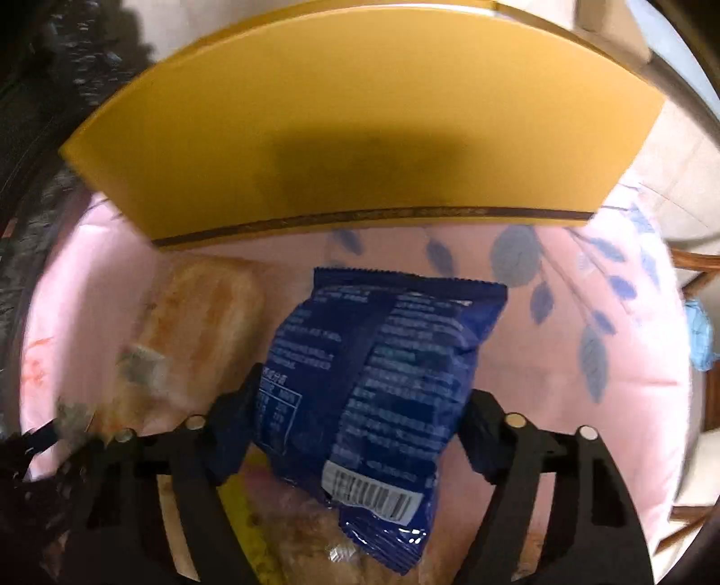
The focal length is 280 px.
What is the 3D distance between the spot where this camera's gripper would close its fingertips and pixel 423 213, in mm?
90

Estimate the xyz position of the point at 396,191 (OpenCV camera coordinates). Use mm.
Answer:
(20, -51, 130)

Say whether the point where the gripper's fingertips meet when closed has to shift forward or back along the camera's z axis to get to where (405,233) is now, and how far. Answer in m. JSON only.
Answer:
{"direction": "forward", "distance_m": 0.024}

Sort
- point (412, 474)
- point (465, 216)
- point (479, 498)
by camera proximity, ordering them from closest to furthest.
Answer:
1. point (412, 474)
2. point (479, 498)
3. point (465, 216)

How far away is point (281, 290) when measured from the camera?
147 mm

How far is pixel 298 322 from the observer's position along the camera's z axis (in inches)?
3.81

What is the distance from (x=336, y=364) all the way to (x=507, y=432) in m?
0.059

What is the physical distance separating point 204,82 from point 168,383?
0.120 metres

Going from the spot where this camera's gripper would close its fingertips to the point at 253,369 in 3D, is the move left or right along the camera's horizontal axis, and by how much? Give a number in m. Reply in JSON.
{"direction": "left", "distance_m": 0.042}

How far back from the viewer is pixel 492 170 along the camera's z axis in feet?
0.366

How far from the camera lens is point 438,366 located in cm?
7.3

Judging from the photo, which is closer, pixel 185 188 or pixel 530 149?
pixel 530 149

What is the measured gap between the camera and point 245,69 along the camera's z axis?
0.215ft

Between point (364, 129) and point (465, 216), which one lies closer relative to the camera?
point (364, 129)

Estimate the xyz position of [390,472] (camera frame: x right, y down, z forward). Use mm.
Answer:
(9, 49, 65)

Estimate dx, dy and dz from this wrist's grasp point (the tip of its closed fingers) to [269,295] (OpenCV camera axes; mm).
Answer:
(-49, -36, 16)

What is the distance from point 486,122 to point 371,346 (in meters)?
0.098

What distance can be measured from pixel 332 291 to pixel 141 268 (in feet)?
0.580

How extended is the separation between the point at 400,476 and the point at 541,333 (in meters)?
0.105

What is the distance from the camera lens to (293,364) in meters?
0.087

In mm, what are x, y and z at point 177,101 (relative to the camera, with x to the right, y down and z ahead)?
(-71, -76, 71)

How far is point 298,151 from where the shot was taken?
105mm

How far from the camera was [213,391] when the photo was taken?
9.8 centimetres

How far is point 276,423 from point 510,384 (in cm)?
10.4

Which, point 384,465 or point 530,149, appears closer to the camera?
point 384,465

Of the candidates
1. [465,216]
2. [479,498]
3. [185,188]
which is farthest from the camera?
[465,216]

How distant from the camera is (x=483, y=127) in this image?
0.090 m
